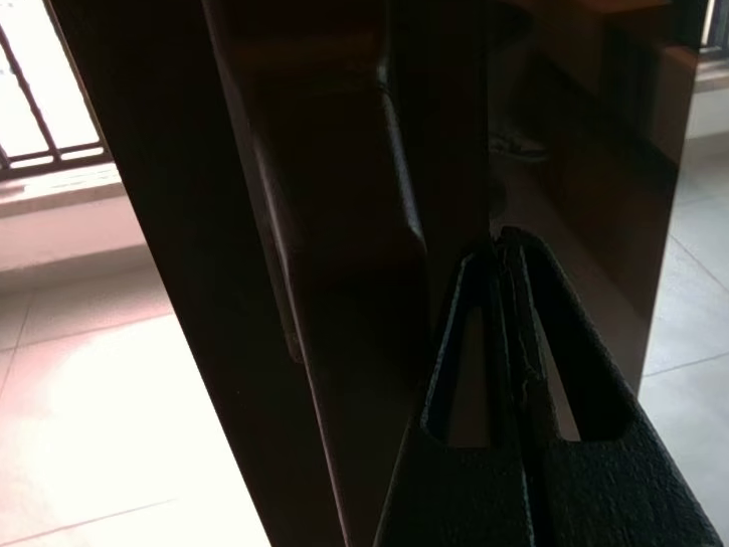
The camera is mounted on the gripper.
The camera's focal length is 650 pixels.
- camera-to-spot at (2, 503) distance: 131 centimetres.
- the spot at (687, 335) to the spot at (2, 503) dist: 145 centimetres.
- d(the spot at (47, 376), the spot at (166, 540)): 54 centimetres.
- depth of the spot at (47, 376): 155 centimetres.
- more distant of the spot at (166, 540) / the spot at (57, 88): The spot at (57, 88).
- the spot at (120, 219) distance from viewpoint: 177 centimetres.
